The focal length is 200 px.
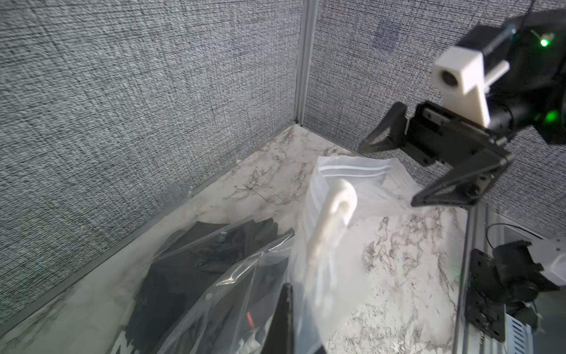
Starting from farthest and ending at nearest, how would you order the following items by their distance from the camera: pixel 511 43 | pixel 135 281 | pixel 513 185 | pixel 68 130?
1. pixel 513 185
2. pixel 135 281
3. pixel 68 130
4. pixel 511 43

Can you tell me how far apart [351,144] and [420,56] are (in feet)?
1.128

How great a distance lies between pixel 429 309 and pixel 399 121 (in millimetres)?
419

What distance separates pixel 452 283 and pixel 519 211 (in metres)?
0.368

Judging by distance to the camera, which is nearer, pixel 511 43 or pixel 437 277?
pixel 511 43

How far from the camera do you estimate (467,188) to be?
0.681 ft

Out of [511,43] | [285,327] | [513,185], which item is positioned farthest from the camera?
[513,185]

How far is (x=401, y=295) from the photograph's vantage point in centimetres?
45.5

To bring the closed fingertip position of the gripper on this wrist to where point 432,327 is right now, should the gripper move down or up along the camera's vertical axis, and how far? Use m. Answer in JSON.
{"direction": "down", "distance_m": 0.243}

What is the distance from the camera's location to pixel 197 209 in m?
0.542

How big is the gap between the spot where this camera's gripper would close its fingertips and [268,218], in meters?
0.458

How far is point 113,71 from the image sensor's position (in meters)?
0.358

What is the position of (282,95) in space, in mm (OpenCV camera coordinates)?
(-24, -309, 766)

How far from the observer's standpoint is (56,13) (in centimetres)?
28.2

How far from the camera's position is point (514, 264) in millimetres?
385

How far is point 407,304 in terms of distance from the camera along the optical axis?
445 millimetres

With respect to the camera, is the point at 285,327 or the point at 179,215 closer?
the point at 285,327

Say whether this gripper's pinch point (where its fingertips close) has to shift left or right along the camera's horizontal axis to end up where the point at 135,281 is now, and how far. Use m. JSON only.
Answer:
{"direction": "left", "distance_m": 0.327}

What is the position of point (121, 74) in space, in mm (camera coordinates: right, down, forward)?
(-313, -185, 368)

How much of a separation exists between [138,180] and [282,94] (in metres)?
0.544

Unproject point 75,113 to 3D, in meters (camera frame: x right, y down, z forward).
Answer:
(-0.374, -0.109, 0.344)

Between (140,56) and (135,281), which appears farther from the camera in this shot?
(135,281)

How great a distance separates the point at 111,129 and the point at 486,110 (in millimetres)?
592

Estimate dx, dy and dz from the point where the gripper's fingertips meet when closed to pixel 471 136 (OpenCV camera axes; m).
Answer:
(0.184, -0.092, 0.104)

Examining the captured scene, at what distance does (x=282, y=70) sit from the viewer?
699 millimetres

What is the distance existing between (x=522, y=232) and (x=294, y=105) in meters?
0.861

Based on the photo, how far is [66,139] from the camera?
0.351m
